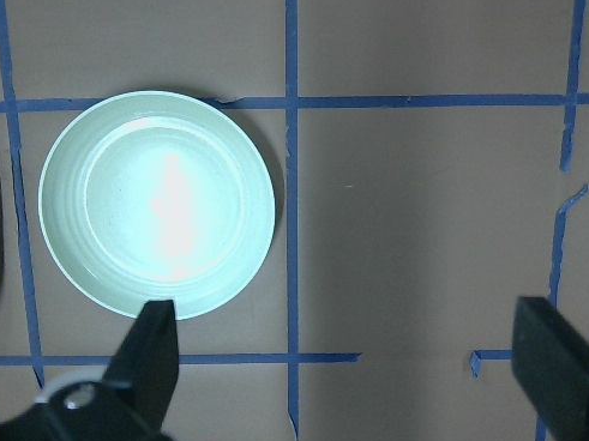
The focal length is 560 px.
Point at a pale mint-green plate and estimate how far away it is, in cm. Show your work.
Pixel: (156, 203)
Endpoints: (38, 198), (273, 209)
Size in pixels = √((273 - 38)² + (209 - 198)²) = 235 px
Physical size ≈ 19.4 cm
Depth = focal length · physical size / size in pixels = 560 · 19.4 / 235 = 46.2 cm
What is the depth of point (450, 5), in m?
0.457
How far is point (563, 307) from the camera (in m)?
0.511
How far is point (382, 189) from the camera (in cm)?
48.6
